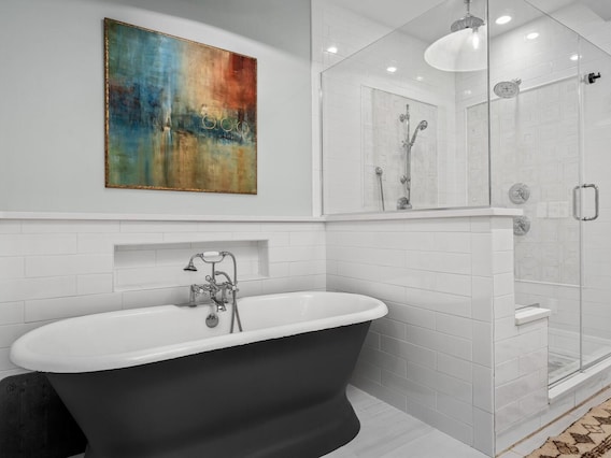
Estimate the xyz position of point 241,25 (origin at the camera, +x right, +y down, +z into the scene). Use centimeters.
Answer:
(-43, -136, 254)

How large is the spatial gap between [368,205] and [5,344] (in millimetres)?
2091

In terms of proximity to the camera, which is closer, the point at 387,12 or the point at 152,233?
the point at 152,233

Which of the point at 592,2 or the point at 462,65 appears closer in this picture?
the point at 462,65

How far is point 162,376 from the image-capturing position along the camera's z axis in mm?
1400

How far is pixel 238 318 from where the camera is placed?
2.12m

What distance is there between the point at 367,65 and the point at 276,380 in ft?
7.15

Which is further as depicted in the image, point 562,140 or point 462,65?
point 562,140

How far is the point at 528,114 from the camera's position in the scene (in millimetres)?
2550

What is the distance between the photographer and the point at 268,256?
259cm

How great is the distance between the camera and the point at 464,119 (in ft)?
7.15

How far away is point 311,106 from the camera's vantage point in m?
2.87

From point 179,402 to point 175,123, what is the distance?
1.56 m

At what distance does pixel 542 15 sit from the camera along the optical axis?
2442 millimetres

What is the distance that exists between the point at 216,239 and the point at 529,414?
1.94 metres

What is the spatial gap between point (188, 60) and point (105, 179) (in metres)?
0.87

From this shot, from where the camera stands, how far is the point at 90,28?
6.67 feet

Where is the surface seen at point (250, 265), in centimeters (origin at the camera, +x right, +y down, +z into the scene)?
(-38, 25, 261)

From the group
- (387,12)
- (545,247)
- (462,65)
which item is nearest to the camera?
(462,65)

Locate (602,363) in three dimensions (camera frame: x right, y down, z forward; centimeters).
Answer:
(193, 88, 246)

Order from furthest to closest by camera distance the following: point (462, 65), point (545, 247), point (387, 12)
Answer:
point (387, 12), point (545, 247), point (462, 65)

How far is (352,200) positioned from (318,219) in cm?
29

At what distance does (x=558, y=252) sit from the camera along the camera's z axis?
8.51ft
